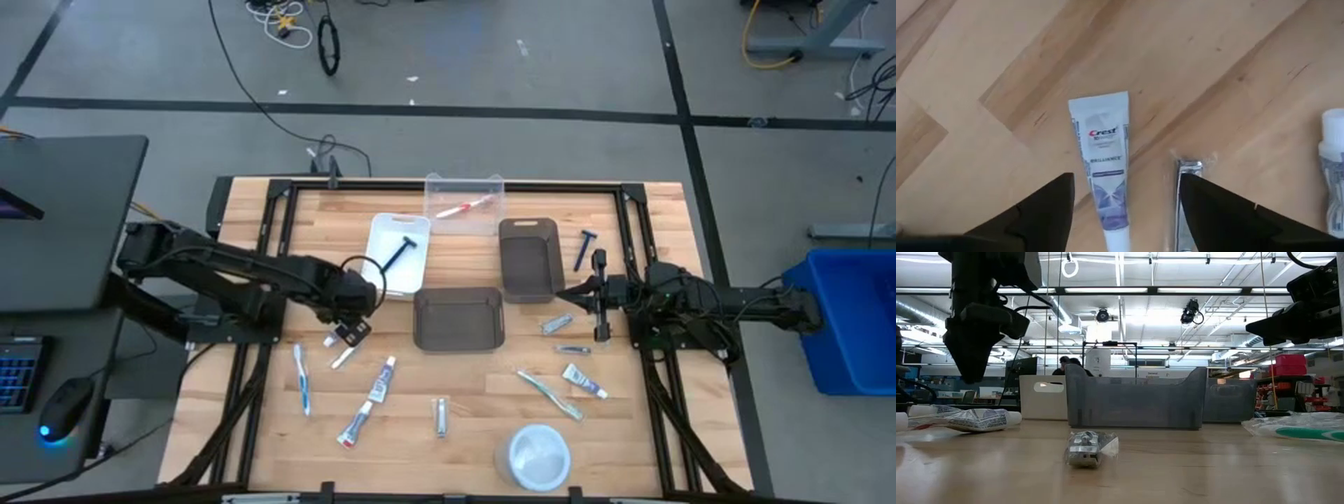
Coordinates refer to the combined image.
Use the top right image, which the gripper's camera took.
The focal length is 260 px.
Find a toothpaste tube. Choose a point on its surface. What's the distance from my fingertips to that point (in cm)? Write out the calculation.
Where the fingertips would meet: at (1129, 187), depth ~ 11.0 cm
Toothpaste tube: at (1107, 181), depth ~ 14.6 cm
Ahead = object depth - fingertip depth = 14.6 - 11.0 = 3.6 cm
Right of the fingertips ~ -0.9 cm
Down from the fingertips ~ 0.3 cm
Distance = sqrt(ahead**2 + right**2 + down**2) = sqrt(3.6**2 + (-0.9)**2 + 0.3**2) = 3.7 cm
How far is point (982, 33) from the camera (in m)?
0.146
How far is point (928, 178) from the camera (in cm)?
16.9
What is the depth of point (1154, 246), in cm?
18.1
